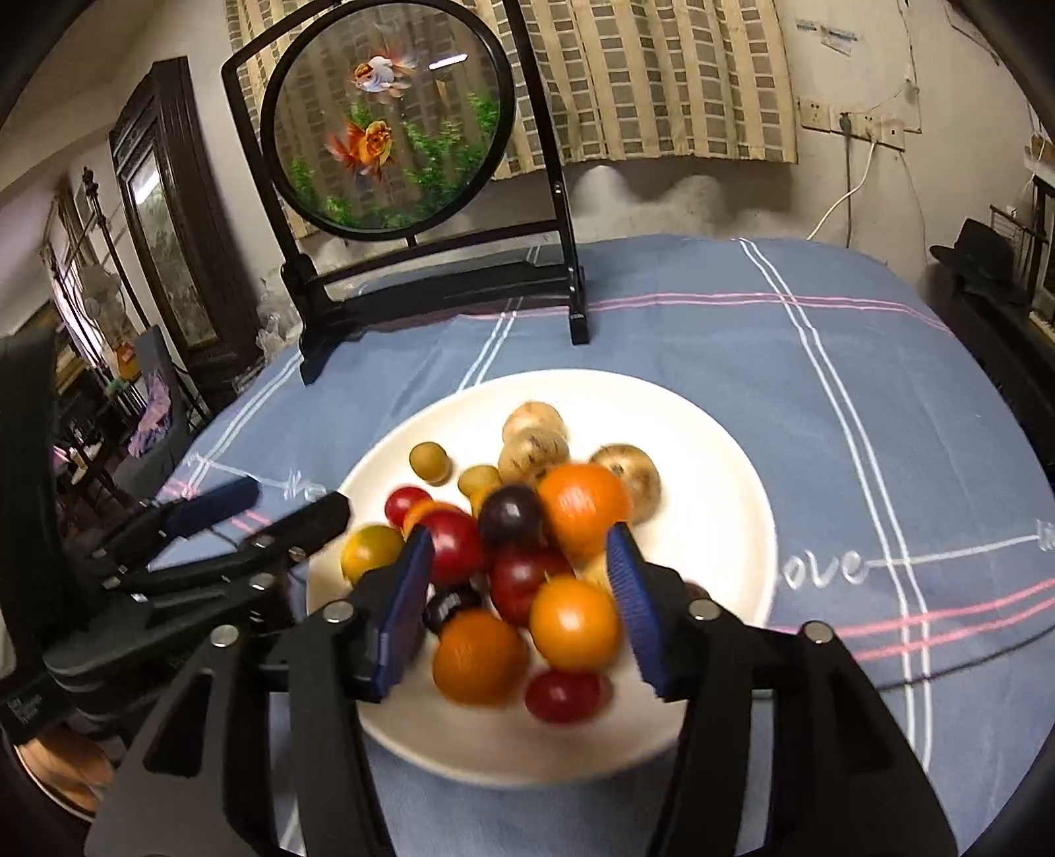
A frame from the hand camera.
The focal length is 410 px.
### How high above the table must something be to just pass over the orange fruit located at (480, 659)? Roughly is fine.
2 inches

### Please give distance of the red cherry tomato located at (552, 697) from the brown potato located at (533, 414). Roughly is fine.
7 inches

